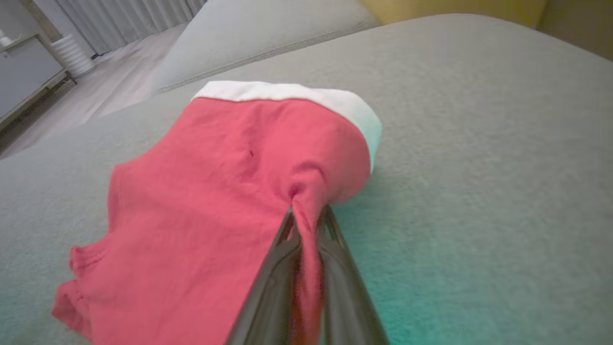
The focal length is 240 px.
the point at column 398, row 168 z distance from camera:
6.1 inches
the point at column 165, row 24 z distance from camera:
114.5 inches
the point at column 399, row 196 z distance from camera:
5.7 inches
